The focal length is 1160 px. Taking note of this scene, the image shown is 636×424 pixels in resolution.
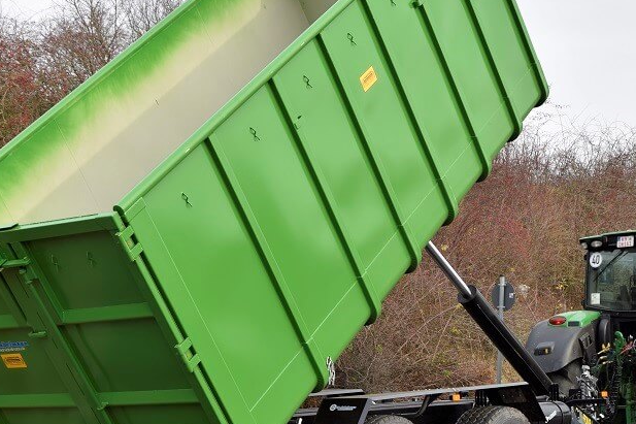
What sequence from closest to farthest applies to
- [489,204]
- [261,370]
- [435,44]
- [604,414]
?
[261,370] < [435,44] < [604,414] < [489,204]

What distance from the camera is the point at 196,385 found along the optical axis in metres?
6.21

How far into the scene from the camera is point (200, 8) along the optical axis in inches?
350

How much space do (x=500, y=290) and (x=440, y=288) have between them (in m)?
5.00

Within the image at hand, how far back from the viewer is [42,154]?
775 centimetres

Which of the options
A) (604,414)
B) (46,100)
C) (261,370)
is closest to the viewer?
(261,370)

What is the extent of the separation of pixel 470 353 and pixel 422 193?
9329 millimetres

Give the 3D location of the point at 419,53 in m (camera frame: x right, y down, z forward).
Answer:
(0.69, -1.09, 7.93)

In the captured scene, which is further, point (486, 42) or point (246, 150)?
point (486, 42)

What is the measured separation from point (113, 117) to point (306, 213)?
1.97 meters

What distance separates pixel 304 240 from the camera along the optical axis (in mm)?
6958

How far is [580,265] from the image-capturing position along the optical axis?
22.2m

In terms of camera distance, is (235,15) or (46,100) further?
(46,100)

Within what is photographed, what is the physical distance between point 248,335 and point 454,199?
222 centimetres

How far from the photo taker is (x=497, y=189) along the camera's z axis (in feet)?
71.4

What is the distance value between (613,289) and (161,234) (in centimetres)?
715

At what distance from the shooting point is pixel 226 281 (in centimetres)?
646

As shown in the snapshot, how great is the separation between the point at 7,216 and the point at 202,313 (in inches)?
73.8

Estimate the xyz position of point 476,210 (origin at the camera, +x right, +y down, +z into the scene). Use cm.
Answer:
(268, -2, 1948)

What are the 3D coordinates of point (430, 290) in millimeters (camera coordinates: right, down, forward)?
(1569, 1093, 16120)

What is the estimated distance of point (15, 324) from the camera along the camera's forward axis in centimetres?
679

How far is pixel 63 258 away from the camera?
633 cm

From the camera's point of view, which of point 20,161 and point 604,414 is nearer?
point 20,161
